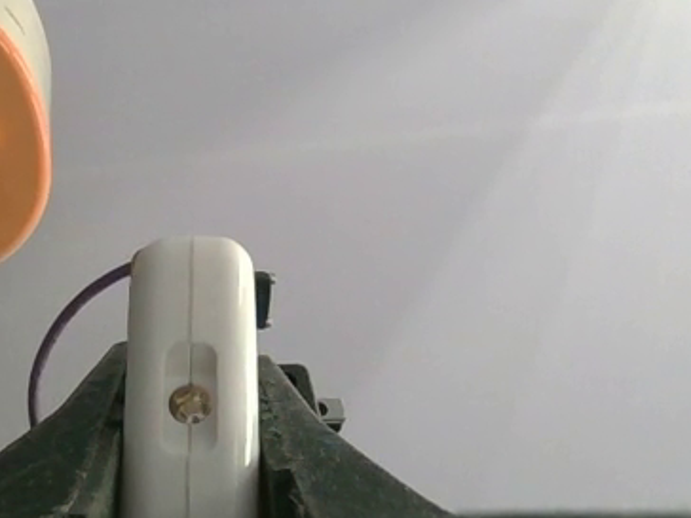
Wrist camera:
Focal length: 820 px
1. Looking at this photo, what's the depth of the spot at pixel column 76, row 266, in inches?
About 31.6 in.
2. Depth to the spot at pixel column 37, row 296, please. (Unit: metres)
Estimated at 0.792 m.
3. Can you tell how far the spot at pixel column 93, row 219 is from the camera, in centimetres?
Close to 81.0 cm.
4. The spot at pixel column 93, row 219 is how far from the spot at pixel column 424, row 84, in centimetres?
About 37.1 cm apart.
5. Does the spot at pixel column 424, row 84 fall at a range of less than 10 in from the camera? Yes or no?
No
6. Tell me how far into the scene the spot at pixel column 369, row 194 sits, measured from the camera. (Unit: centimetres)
The depth is 85.9 cm.
